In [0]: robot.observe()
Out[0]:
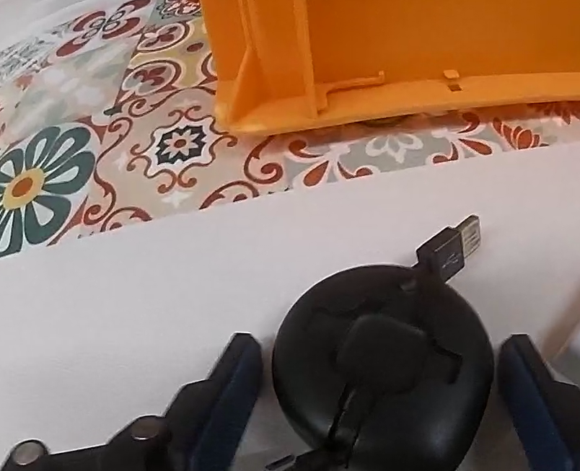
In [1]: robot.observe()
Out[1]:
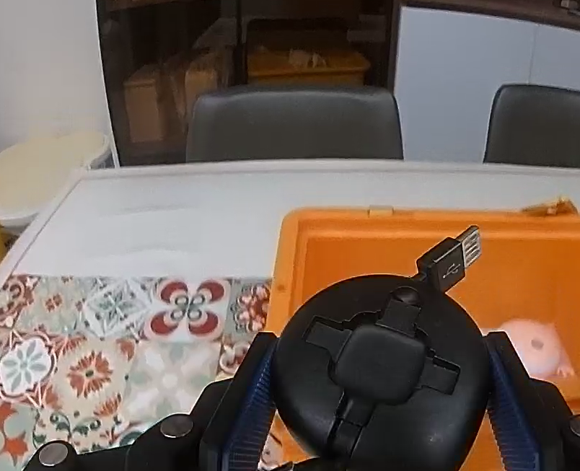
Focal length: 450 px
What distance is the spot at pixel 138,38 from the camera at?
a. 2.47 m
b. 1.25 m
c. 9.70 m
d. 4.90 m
b.
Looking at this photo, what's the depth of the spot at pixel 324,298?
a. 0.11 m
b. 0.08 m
a.
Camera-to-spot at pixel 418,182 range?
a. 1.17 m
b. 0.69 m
b.
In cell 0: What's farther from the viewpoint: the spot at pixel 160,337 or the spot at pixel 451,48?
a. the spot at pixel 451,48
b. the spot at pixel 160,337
a.
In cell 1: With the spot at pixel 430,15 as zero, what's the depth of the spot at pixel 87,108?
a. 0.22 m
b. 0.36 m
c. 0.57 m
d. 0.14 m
c.
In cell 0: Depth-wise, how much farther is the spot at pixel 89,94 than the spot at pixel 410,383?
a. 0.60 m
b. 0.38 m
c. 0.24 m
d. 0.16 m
d.
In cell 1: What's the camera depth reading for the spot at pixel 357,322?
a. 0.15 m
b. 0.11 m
b.
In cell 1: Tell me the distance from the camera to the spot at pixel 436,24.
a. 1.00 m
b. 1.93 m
a.
